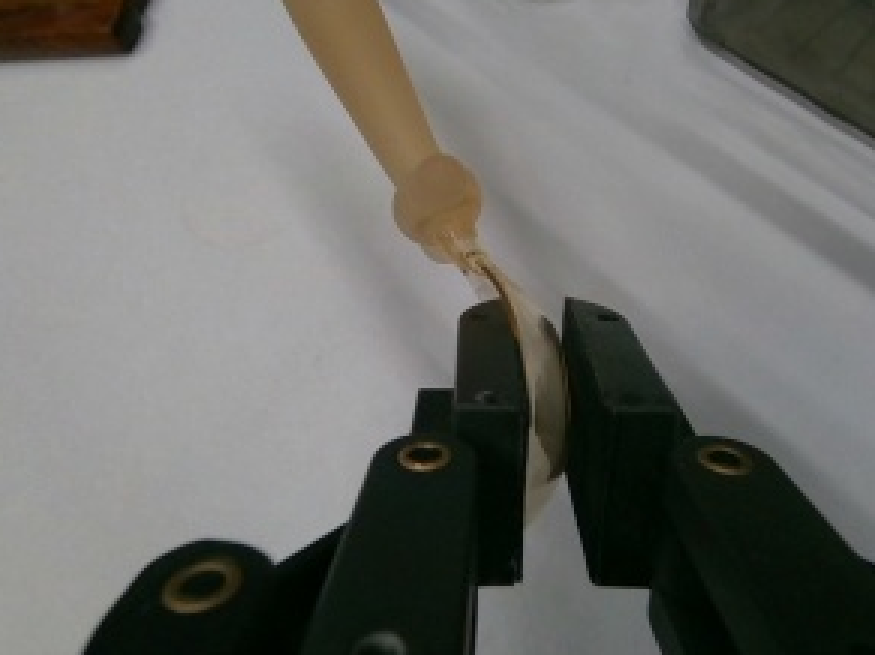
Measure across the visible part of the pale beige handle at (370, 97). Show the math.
Real size ≈ 1.3 cm
Opposite edges: (346, 111), (407, 79)
Size in pixels = sqrt((407 - 346)^2 + (111 - 79)^2) = 69 px
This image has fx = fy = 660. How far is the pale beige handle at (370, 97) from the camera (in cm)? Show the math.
Depth = focal length * real size / size in pixels = 660 * 1.3 / 69 = 12.4 cm
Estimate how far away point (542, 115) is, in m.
0.165
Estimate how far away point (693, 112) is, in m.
0.157
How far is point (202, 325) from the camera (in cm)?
15.5
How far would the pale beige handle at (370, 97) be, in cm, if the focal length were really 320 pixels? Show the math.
Depth = focal length * real size / size in pixels = 320 * 1.3 / 69 = 6.0 cm
